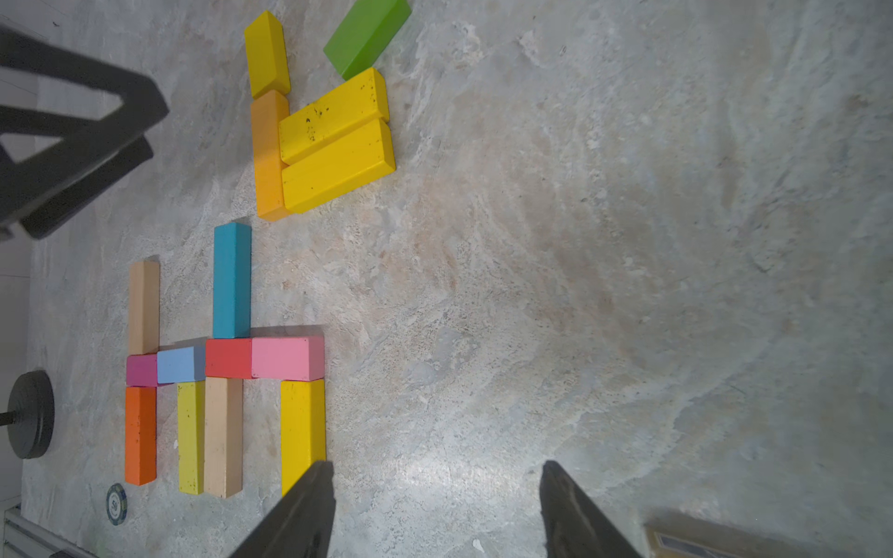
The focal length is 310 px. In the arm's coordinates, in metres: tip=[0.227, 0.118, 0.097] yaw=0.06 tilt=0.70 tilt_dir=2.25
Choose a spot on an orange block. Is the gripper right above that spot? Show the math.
Orange block: at (141, 396)
Going straight down, the gripper lands at: (503, 407)
Gap right in the image ≈ -0.359 m
Gap up in the image ≈ -0.028 m, ignoring height (the point only appears above the landing spot because of the viewpoint)
Image right, in the arm's axes = (cos(yaw), sin(yaw)) = (cos(0.06), sin(0.06)) = (0.998, 0.060)
Image up, in the arm's axes = (-sin(yaw), cos(yaw)) = (-0.060, 0.998)
Move = gap right × image right + gap up × image up = -0.359 × (0.998, 0.060) + (-0.028) × (-0.060, 0.998) = (-0.357, -0.049) m
New position = tip + move = (0.227, 0.118) + (-0.357, -0.049) = (-0.130, 0.069) m
Distance to move = √((-0.357)² + (-0.049)²) = 0.360 m
Lined up (within 0.02 m)? 0.360 ≥ 0.02, so no
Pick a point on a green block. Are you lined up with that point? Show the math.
Green block: at (370, 26)
Going straight down, the gripper lands at: (503, 407)
Gap right in the image ≈ -0.081 m
Gap up in the image ≈ 0.225 m
Image right, in the arm's axes = (cos(yaw), sin(yaw)) = (cos(0.06), sin(0.06)) = (0.998, 0.060)
Image up, in the arm's axes = (-sin(yaw), cos(yaw)) = (-0.060, 0.998)
Move = gap right × image right + gap up × image up = -0.081 × (0.998, 0.060) + 0.225 × (-0.060, 0.998) = (-0.094, 0.220) m
New position = tip + move = (0.227, 0.118) + (-0.094, 0.220) = (0.133, 0.338) m
Distance to move = √((-0.094)² + 0.220²) = 0.239 m
Lined up (within 0.02 m)? 0.239 ≥ 0.02, so no
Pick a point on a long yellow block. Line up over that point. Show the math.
Long yellow block: at (355, 161)
Going straight down, the gripper lands at: (503, 407)
Gap right in the image ≈ -0.094 m
Gap up in the image ≈ 0.143 m
Image right, in the arm's axes = (cos(yaw), sin(yaw)) = (cos(0.06), sin(0.06)) = (0.998, 0.060)
Image up, in the arm's axes = (-sin(yaw), cos(yaw)) = (-0.060, 0.998)
Move = gap right × image right + gap up × image up = -0.094 × (0.998, 0.060) + 0.143 × (-0.060, 0.998) = (-0.102, 0.137) m
New position = tip + move = (0.227, 0.118) + (-0.102, 0.137) = (0.125, 0.255) m
Distance to move = √((-0.102)² + 0.137²) = 0.171 m
Lined up already (within 0.02 m)? 0.171 ≥ 0.02, so no
